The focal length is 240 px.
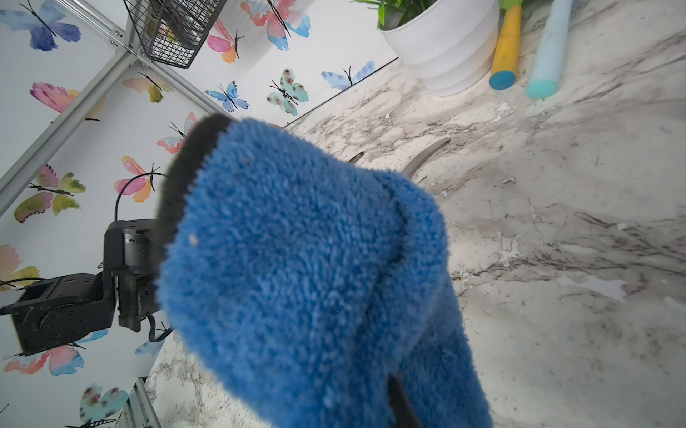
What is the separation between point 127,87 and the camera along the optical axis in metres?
0.654

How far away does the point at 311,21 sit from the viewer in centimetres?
50.0

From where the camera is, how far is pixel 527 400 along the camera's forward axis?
0.159 m

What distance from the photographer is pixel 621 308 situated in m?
0.149

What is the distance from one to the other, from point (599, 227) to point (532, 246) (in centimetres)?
4.2

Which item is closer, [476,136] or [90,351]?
[476,136]

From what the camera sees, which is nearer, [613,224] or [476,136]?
[613,224]

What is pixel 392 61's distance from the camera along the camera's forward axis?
51.6 centimetres

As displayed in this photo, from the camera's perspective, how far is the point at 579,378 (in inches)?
5.84

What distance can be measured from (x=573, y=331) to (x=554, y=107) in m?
0.189

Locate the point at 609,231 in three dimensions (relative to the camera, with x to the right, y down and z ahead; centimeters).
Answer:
(18.7, 1.3, 16.8)

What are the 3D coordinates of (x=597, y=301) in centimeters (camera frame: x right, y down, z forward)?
(16.6, 5.5, 15.7)

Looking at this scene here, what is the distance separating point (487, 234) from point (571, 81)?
16.3cm

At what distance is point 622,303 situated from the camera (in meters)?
0.150

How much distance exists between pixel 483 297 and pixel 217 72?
0.802 m

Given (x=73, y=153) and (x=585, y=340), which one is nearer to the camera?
(x=585, y=340)

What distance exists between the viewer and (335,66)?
0.570 meters
